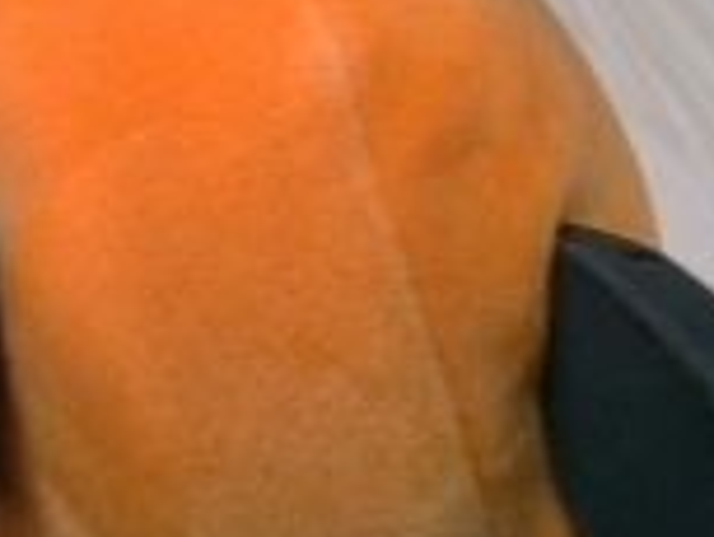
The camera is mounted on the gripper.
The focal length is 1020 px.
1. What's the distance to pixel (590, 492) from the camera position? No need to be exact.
9 cm.
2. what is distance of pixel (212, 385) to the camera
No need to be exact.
8 cm.
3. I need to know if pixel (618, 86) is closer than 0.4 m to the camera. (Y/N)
Y.
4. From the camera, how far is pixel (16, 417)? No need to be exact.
8 cm.
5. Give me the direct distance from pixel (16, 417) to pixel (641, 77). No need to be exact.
22 cm.
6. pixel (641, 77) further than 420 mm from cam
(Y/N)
N.
